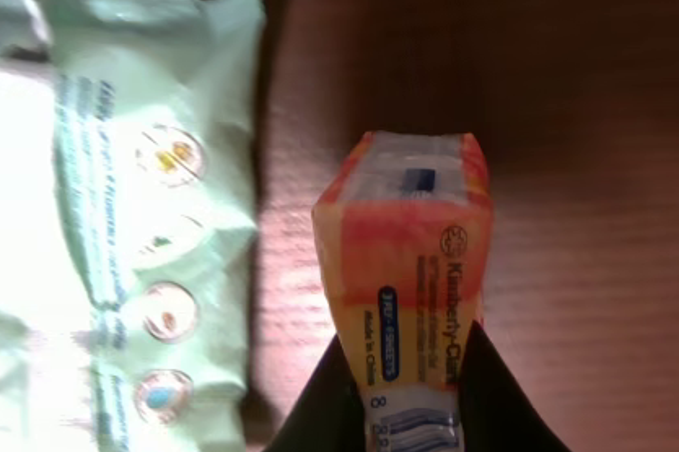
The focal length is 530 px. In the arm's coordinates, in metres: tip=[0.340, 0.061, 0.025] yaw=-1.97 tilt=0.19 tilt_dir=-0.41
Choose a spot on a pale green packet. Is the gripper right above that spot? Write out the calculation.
Pale green packet: at (153, 47)
Going straight down, the gripper lands at: (397, 285)
Gap right in the picture ≈ -0.045 m
Gap up in the picture ≈ 0.057 m
Picture right, in the arm's axes = (cos(yaw), sin(yaw)) = (cos(-1.97), sin(-1.97)) = (-0.389, -0.921)
Picture up, in the arm's axes = (-sin(yaw), cos(yaw)) = (0.921, -0.389)
Move = gap right * picture right + gap up * picture up = -0.045 * (-0.389, -0.921) + 0.057 * (0.921, -0.389) = (0.070, 0.019) m
Target = tip + move = (0.340, 0.061) + (0.070, 0.019) = (0.410, 0.080) m
Distance to move = sqrt(0.070^2 + 0.019^2) = 0.073 m
Lined up (within 0.02 m)? 0.073 >= 0.02, so no
